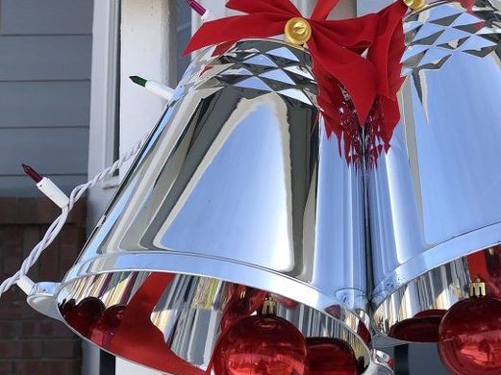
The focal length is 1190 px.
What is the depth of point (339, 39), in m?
0.814
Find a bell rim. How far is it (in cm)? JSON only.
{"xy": [492, 238], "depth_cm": 70.9}
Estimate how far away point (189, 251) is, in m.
0.712
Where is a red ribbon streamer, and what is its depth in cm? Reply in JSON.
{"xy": [343, 35], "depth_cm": 81.7}
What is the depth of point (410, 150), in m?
0.766
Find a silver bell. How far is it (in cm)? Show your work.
Location: (230, 227)
Endpoints: (161, 368), (308, 57)
Apparent size = sqrt((308 - 161)^2 + (368 - 57)^2) = 344 px
Physical size: about 22.1 cm
Depth = focal length * physical size / apparent size = 1190 * 22.1 / 344 = 76.5 cm
